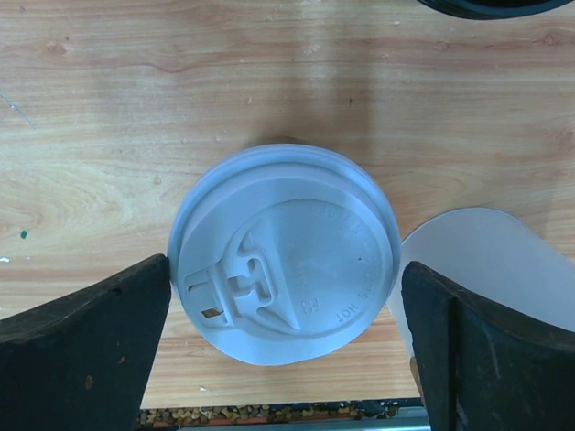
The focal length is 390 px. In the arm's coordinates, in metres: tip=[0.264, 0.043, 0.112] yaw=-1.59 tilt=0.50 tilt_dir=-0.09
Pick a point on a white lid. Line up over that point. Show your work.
White lid: at (284, 246)
Spot straight below the gripper: (285, 264)
Error right in the image ≈ 0.000 m
Error up in the image ≈ 0.013 m
Image right, in the arm's axes = (cos(yaw), sin(yaw)) = (cos(-1.59), sin(-1.59)) = (-0.019, -1.000)
Image up, in the arm's axes = (-sin(yaw), cos(yaw)) = (1.000, -0.019)
Move = error right * image right + error up * image up = 0.000 * (-0.019, -1.000) + 0.013 * (1.000, -0.019) = (0.013, 0.000) m
Goal = tip + move = (0.264, 0.043) + (0.013, 0.000) = (0.277, 0.043) m
Length of the move = sqrt(0.013^2 + 0.000^2) = 0.013 m
Lined up already (within 0.02 m)? 0.013 < 0.02, so yes
